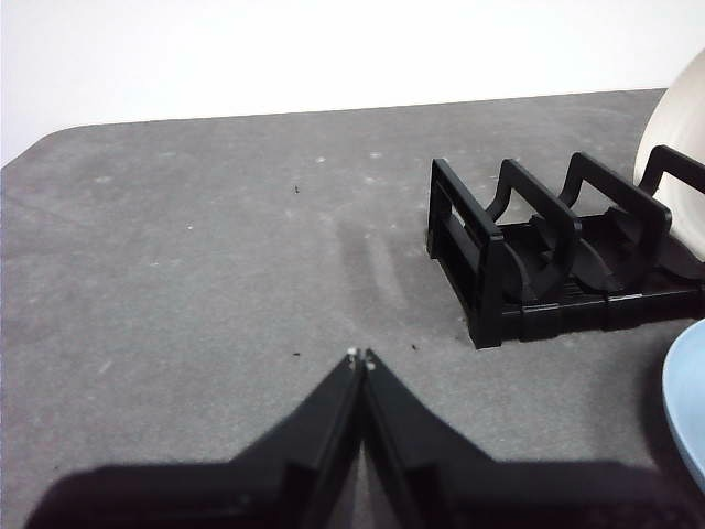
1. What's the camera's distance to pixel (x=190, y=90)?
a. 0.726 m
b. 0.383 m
a
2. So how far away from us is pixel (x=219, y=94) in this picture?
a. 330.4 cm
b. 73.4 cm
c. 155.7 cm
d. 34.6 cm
b
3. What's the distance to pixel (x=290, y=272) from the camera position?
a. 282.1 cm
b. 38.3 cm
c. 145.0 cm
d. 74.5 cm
b
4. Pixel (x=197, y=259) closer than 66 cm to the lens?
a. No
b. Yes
b
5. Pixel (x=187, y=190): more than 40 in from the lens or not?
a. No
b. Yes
a
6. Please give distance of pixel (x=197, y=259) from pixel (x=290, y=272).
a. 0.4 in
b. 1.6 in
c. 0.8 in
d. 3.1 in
d
